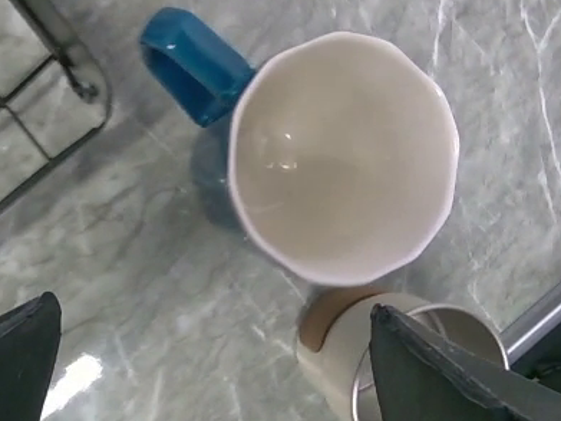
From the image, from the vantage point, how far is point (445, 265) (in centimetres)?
33.8

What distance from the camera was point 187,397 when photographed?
0.29m

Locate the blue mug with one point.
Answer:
(342, 157)

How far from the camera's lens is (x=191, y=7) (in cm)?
28.0

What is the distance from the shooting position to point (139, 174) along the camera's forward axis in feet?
0.90

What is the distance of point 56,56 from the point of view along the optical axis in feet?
0.85

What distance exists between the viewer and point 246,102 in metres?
0.17

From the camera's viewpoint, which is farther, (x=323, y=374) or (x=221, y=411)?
(x=221, y=411)

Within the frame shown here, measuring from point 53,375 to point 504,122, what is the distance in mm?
289

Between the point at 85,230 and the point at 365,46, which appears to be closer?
the point at 365,46

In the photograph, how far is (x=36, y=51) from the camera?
25.6 centimetres

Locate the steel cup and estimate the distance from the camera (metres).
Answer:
(468, 334), 0.258 metres

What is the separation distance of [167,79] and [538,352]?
29.0 cm

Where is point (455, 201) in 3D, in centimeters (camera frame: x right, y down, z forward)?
(10.2, -0.5, 33.8)

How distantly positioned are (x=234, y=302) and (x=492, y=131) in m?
0.18

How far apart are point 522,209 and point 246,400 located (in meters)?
0.20

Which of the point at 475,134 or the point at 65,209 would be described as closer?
the point at 65,209

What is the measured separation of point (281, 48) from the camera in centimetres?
29.7

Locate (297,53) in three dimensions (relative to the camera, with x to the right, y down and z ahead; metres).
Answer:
(0.005, -0.049, 0.181)
